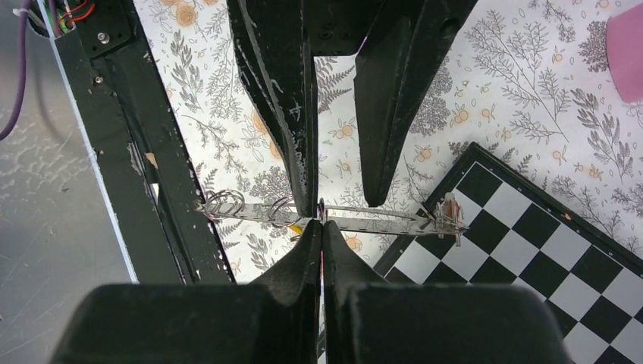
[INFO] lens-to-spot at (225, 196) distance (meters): 0.405
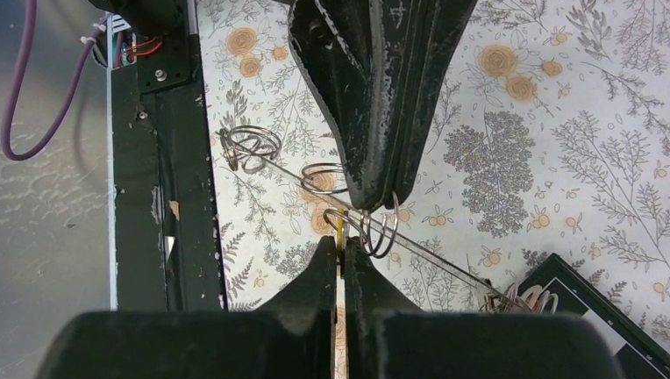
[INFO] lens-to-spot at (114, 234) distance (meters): 0.433
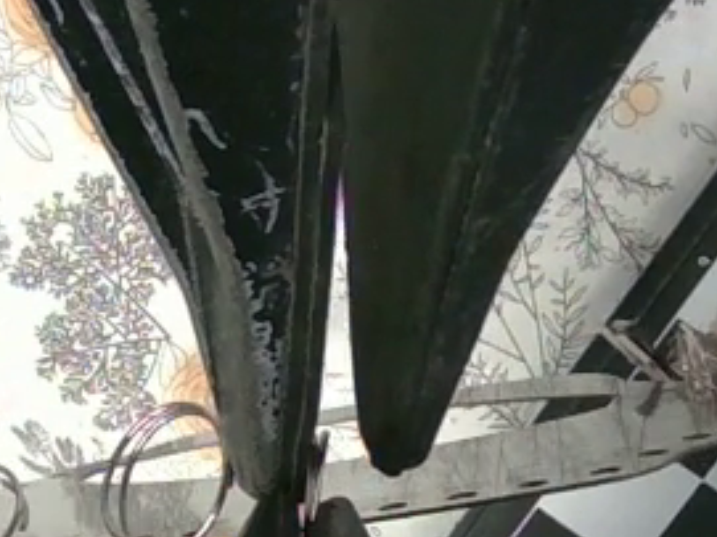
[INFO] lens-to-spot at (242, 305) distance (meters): 0.125
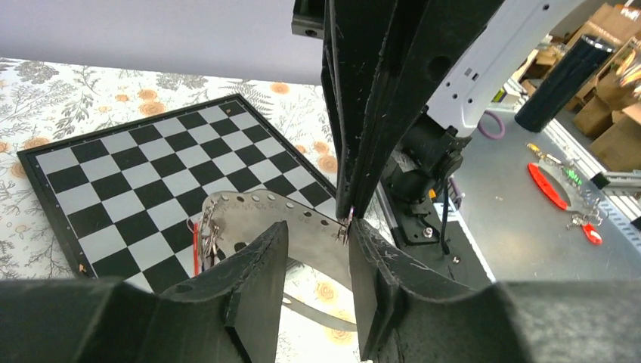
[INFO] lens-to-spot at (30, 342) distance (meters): 0.030
